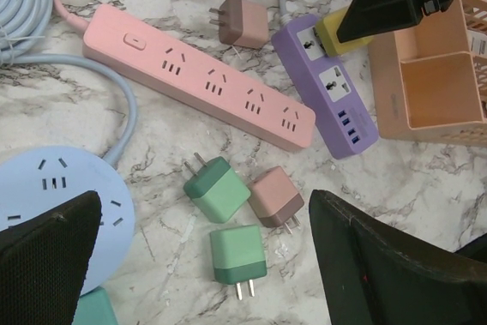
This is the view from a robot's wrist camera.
If the two objects switched spots, which would shift right in the camera's view, the purple power strip seen at (316, 72) or the green plug seen at (238, 249)?

The green plug

Suppose a hand passes sideways just in front of the lens, blocking the purple power strip seen at (316, 72) earlier than the green plug seen at (238, 249). From which side, right or left, did it enter?

Right

If the yellow plug seen at (329, 23) had to be moved to sit on the centre marker, should it go left or right?

Left

Advising a photographer using on-camera flash on two matching objects: which risks being overexposed, the round blue socket hub seen at (51, 173) or the purple power strip seen at (316, 72)?

The round blue socket hub

If the yellow plug seen at (329, 23) and the round blue socket hub seen at (51, 173) swapped places, would the yellow plug seen at (329, 23) end up farther left in the picture?

Yes

